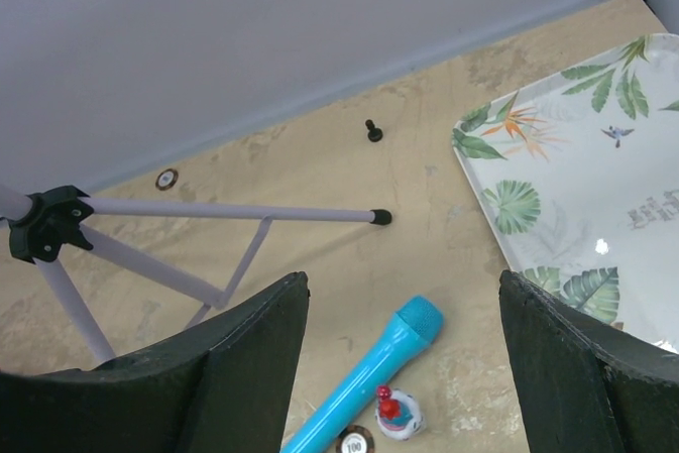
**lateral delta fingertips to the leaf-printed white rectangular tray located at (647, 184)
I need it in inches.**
10.3 inches to the right

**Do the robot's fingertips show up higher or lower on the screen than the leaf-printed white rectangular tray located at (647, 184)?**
Lower

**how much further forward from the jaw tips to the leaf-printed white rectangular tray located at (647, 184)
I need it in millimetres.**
Approximately 269 millimetres

